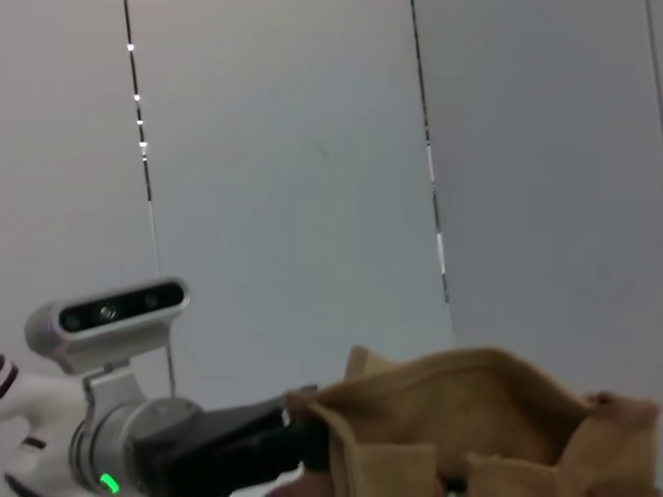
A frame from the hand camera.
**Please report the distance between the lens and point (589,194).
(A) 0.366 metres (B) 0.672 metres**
B

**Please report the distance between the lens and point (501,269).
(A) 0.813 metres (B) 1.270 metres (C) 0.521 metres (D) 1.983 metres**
A

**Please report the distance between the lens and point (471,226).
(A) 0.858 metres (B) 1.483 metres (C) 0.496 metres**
A

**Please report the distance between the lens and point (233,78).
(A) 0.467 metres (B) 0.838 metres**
B

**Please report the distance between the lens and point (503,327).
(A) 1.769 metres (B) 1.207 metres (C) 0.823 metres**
C

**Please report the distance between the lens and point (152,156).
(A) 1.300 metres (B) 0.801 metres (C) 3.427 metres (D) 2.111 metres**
B

